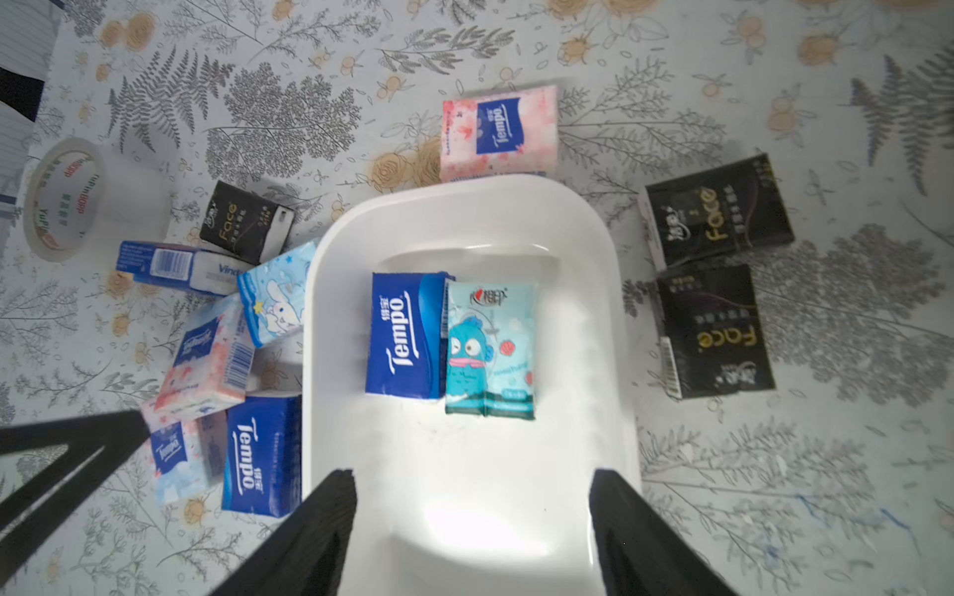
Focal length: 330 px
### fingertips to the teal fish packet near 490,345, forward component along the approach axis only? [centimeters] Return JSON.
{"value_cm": 9.6}

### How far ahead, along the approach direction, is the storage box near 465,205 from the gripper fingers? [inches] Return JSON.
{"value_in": 4.9}

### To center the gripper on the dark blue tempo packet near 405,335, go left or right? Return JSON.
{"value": "left"}

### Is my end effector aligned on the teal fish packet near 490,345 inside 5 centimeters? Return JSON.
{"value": true}

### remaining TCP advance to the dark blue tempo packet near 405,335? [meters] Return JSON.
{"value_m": 0.108}

